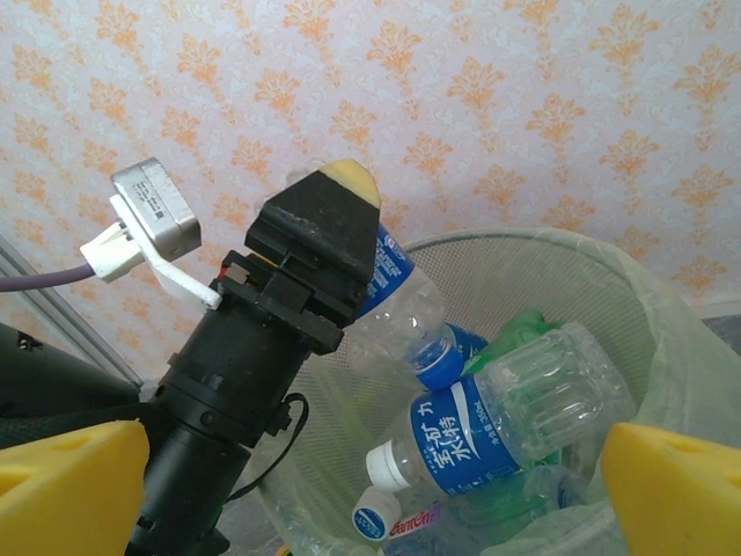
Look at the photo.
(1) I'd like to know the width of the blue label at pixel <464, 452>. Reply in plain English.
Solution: Somewhere near 45 millimetres.
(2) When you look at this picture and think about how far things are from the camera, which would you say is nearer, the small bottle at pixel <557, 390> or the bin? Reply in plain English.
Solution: The closer one is the small bottle.
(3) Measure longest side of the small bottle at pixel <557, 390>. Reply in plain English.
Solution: Around 161 millimetres, longest side.
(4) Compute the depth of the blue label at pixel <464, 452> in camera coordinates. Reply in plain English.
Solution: Estimated at 256 millimetres.
